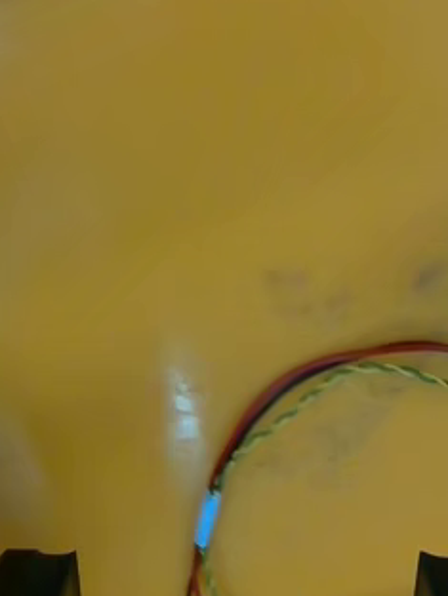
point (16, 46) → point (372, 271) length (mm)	100
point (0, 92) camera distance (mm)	168
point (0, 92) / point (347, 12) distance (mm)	79
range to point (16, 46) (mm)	162
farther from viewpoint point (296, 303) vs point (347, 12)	point (296, 303)
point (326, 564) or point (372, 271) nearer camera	point (372, 271)
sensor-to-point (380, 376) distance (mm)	206
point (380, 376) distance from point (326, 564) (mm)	76
